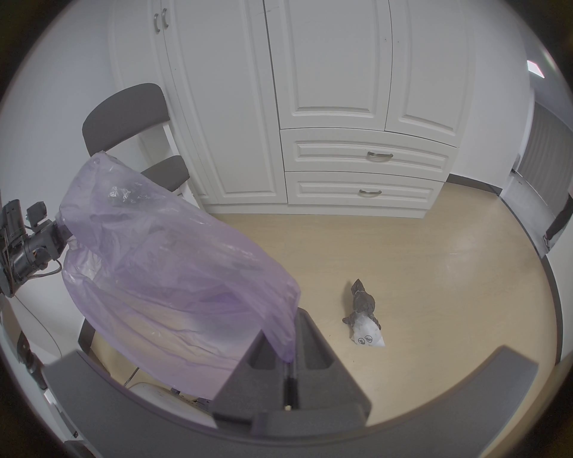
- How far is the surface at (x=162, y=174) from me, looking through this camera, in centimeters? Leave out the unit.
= 38.2
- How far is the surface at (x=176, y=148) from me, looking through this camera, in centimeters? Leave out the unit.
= 54.6
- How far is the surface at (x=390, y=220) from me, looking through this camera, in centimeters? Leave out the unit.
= 75.4
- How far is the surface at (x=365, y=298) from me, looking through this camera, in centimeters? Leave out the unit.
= 40.4
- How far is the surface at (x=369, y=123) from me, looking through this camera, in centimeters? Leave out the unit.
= 45.6
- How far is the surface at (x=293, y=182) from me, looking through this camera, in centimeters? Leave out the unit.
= 69.5
